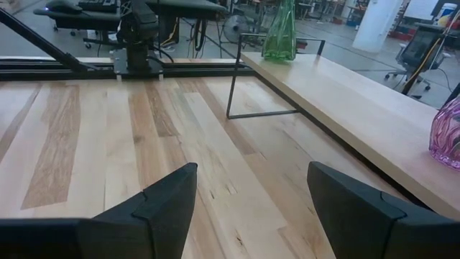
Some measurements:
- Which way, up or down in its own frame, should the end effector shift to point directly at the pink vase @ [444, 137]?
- Down.
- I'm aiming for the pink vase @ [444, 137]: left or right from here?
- Right.
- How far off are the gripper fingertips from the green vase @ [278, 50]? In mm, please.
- 348 millimetres.
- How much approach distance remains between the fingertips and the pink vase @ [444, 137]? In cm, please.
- 9.6 centimetres.
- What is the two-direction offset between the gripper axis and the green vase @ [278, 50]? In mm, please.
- 73 millimetres right / 43 millimetres up.
